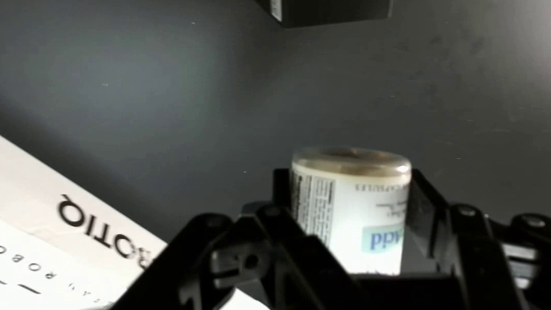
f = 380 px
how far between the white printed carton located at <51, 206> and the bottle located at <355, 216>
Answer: 12.5 in
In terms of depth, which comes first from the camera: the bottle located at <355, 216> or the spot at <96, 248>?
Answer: the bottle located at <355, 216>
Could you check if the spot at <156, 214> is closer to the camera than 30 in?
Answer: yes
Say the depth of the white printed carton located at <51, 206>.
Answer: 13.9 in
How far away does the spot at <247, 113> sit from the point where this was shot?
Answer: 15.2 in
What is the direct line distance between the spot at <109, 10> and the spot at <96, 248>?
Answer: 8.7 in
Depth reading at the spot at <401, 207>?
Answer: 5.9 in
